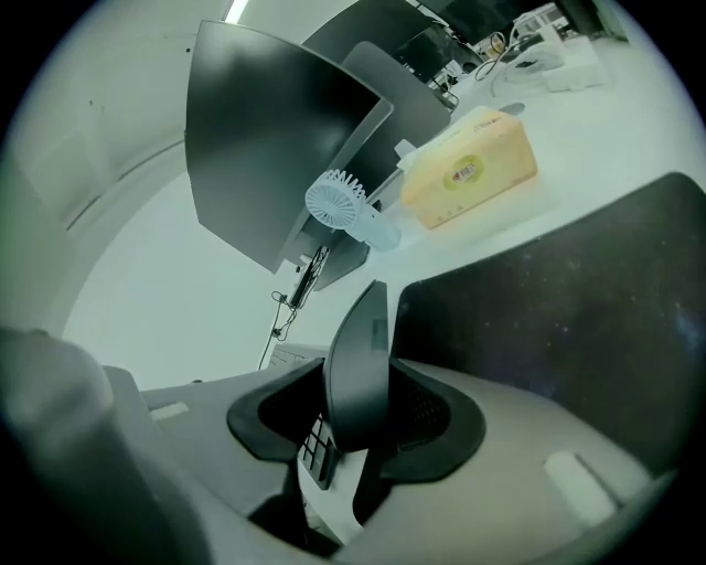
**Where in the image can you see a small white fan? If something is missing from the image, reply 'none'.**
x=338, y=203

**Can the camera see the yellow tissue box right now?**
Yep

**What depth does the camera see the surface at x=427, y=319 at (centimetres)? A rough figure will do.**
About 12 cm

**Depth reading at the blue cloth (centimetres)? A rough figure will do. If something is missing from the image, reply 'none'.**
none

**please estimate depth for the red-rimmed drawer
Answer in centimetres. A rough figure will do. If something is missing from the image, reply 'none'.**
none

